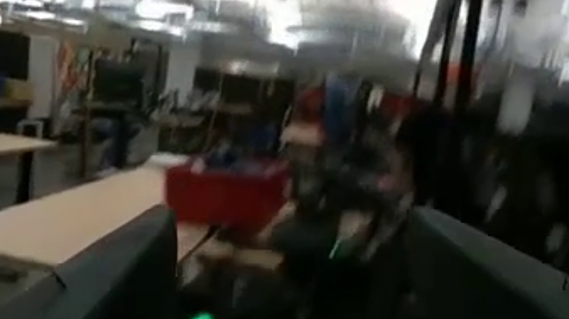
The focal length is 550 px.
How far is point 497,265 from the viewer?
8.1cm

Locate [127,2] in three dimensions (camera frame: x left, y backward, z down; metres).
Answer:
(1.643, -5.547, -1.639)

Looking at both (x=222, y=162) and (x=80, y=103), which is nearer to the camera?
(x=222, y=162)

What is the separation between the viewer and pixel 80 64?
544.0cm

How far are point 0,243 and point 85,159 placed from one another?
4.00 meters

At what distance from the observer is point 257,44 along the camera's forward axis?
5656mm

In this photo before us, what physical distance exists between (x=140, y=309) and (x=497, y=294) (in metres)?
0.05

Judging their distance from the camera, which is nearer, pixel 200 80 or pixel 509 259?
pixel 509 259

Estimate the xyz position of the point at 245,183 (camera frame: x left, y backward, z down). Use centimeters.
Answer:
(15.4, -212.3, 9.0)

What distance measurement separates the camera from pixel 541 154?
5.937 feet

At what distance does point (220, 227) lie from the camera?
6.989ft

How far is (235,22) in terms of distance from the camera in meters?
5.64

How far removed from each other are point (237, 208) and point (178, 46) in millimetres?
3898

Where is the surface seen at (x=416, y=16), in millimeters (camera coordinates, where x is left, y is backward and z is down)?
(-1334, -5622, -1468)

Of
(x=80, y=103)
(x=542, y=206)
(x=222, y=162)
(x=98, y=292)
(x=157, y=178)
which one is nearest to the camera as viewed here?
(x=98, y=292)

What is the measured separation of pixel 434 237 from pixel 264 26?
5.72 meters

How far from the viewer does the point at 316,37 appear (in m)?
5.63

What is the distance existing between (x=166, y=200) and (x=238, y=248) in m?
0.44

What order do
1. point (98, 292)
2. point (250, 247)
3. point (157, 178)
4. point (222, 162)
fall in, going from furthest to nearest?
point (157, 178), point (222, 162), point (250, 247), point (98, 292)

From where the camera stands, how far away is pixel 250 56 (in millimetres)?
5669

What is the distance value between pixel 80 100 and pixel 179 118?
1.03 m

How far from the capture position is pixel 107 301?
0.218ft

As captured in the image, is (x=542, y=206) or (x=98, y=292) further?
(x=542, y=206)
